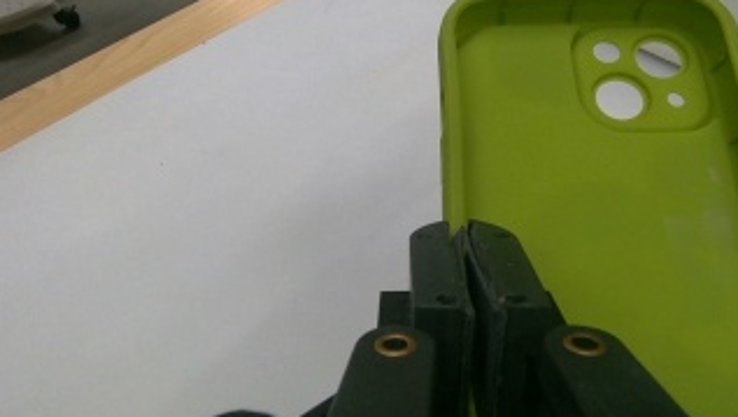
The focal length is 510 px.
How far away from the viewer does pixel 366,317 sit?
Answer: approximately 212 millimeters
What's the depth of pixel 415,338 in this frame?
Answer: approximately 66 millimeters
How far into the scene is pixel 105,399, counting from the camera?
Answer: approximately 211 millimeters
